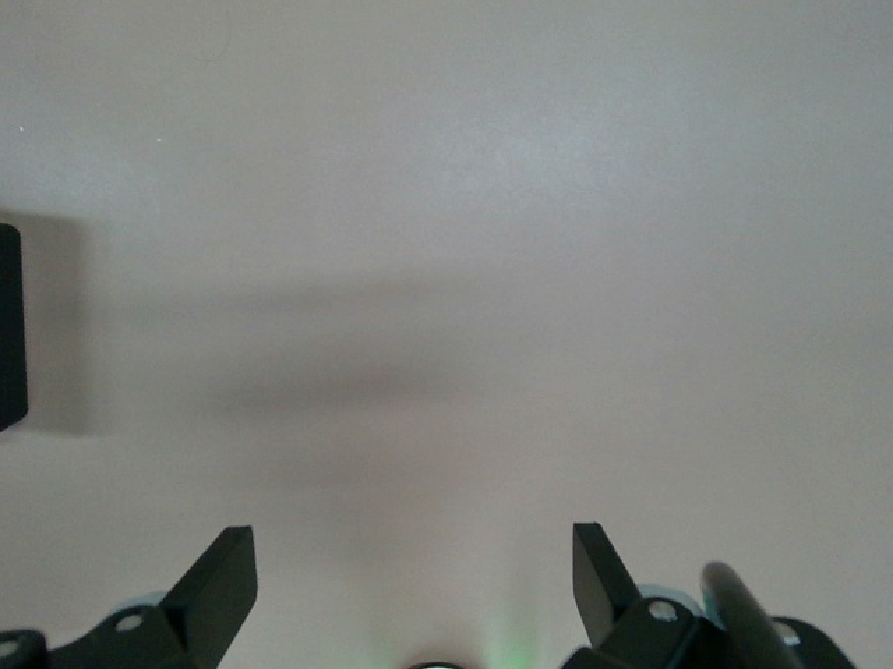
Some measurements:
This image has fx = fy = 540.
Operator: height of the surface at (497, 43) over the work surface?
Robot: 0.0 centimetres
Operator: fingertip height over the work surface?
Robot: 44.6 centimetres
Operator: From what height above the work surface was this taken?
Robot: 59.3 centimetres
